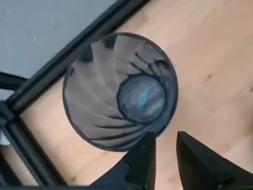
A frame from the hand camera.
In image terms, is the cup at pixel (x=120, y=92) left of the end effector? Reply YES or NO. YES.
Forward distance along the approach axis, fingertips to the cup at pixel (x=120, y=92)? 16.2cm.
